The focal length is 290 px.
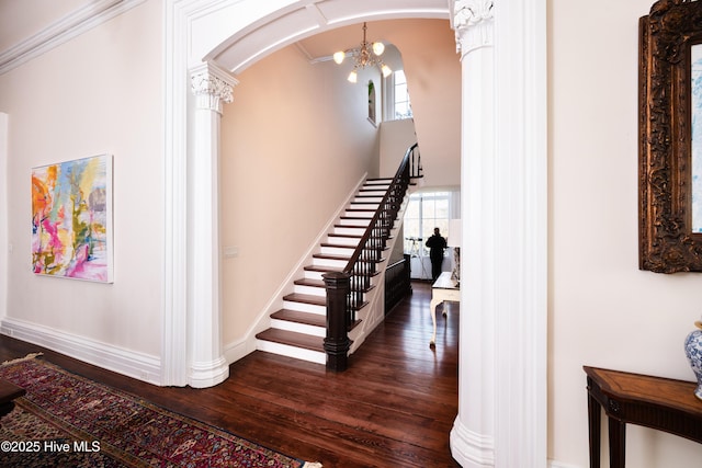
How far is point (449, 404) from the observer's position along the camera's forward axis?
2.42 m

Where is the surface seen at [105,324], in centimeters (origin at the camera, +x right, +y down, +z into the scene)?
(-268, 99, 318)

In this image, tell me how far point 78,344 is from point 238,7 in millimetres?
3981

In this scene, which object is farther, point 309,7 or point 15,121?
point 15,121

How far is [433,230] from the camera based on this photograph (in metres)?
8.59

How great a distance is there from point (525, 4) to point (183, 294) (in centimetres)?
328

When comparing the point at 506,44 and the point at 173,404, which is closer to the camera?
the point at 506,44

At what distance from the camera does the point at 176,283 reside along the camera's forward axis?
106 inches

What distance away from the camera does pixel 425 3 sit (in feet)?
6.96

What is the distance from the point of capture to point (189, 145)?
2.72m

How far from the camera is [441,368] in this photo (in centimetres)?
307

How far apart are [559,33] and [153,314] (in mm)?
3834

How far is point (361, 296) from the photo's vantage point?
389cm

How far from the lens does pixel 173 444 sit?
77.5 inches

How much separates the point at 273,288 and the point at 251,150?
1.86m

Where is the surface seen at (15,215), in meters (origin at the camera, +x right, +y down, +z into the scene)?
(-4.75, -0.26, 4.12)

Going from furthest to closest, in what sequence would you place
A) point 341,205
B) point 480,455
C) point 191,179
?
point 341,205
point 191,179
point 480,455

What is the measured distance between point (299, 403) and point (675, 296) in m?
2.51

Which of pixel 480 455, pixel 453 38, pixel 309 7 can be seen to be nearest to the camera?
pixel 480 455

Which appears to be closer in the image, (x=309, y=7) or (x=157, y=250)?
(x=309, y=7)

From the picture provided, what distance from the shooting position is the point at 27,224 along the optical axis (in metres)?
3.96

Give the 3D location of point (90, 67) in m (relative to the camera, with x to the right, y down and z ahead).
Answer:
(-2.98, -1.91, 3.32)

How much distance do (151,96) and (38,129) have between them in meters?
2.37
